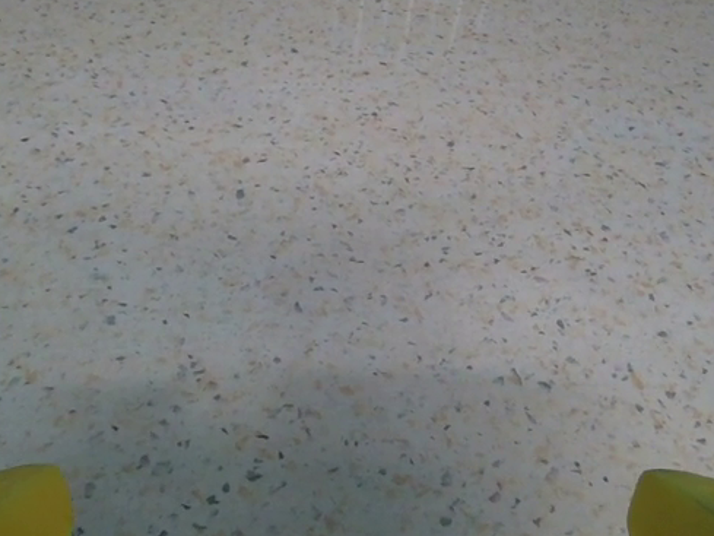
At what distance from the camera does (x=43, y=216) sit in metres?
0.20

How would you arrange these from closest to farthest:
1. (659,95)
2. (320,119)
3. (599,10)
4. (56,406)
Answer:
(56,406), (320,119), (659,95), (599,10)

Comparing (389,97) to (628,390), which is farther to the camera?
(389,97)

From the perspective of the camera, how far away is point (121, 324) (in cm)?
17.9

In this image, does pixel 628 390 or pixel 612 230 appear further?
pixel 612 230

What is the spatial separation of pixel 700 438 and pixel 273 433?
0.427 ft

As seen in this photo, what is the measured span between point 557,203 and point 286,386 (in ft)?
0.45

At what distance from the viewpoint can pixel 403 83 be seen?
0.28m

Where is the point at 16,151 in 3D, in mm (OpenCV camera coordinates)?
(-136, -47, 223)

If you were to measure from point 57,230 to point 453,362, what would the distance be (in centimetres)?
14.6

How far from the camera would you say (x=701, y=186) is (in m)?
0.25

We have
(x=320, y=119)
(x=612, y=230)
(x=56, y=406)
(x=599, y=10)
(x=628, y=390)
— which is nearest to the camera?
(x=56, y=406)

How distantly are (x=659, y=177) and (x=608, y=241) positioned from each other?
2.13 inches

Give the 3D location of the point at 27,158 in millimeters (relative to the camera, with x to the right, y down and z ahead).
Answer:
(-131, -43, 222)

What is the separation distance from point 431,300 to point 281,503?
0.277ft

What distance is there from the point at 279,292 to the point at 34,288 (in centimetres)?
8.1

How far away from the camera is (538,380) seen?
182mm

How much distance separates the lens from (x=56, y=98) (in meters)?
0.25

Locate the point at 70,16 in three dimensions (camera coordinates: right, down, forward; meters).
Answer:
(-0.147, -0.129, 0.289)

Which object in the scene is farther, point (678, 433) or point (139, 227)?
point (139, 227)

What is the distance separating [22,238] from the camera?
19.6 cm

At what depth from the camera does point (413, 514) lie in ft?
0.50

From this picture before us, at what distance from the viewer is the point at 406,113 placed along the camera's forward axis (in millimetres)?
264
